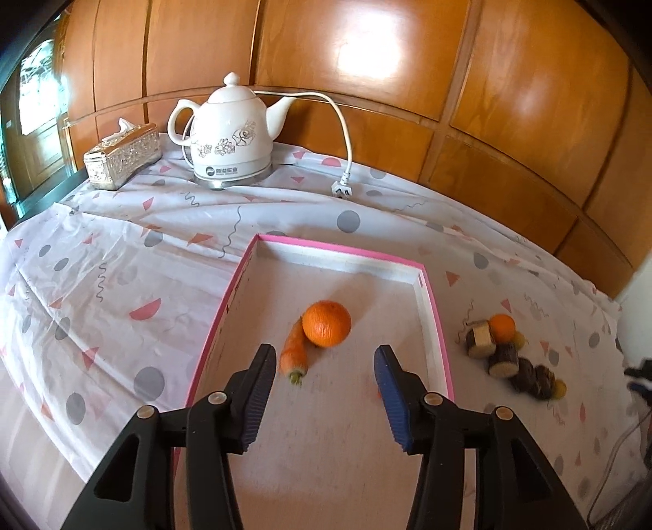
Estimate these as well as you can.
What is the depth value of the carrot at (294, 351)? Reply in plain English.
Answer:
The depth of the carrot at (294, 351) is 18.4 centimeters.
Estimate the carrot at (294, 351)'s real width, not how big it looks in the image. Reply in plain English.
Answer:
Width-wise, the carrot at (294, 351) comes in at 2.0 centimeters.
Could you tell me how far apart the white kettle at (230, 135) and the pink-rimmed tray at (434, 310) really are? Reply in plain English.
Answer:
Between the white kettle at (230, 135) and the pink-rimmed tray at (434, 310), the distance is 36.8 centimeters.
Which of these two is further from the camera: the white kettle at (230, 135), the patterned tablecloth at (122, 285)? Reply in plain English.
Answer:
Between the patterned tablecloth at (122, 285) and the white kettle at (230, 135), the one that lies farther from the camera is the white kettle.
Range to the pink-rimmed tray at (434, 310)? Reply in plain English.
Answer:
The pink-rimmed tray at (434, 310) is at a depth of 22.1 centimeters.
